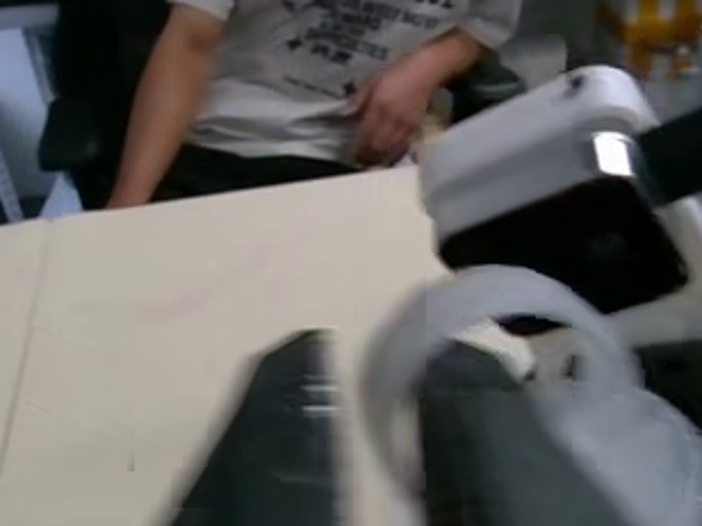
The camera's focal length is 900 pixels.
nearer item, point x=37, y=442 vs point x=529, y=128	point x=529, y=128
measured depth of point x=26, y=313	585 mm
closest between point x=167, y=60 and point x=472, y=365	point x=472, y=365
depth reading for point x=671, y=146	173 mm
